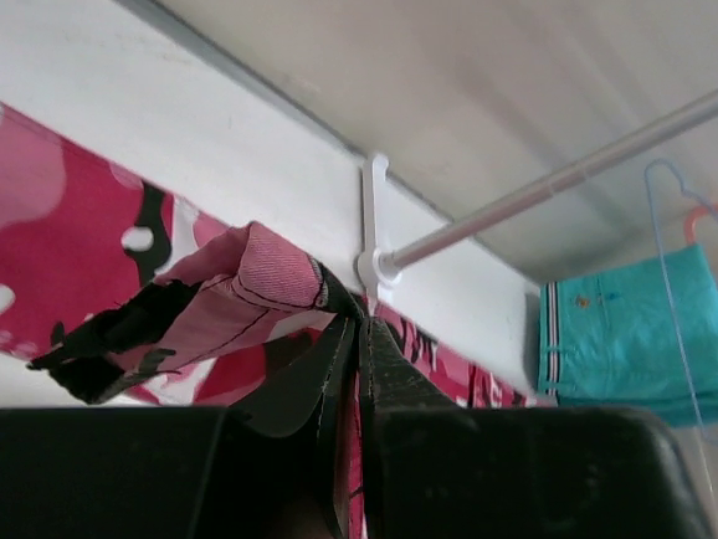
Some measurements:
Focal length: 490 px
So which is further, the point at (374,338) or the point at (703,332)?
The point at (703,332)
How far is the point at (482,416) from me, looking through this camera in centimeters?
3.3 cm
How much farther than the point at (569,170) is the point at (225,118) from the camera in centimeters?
12.0 cm
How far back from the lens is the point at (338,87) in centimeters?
64.9 cm
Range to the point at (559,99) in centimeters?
64.2 cm
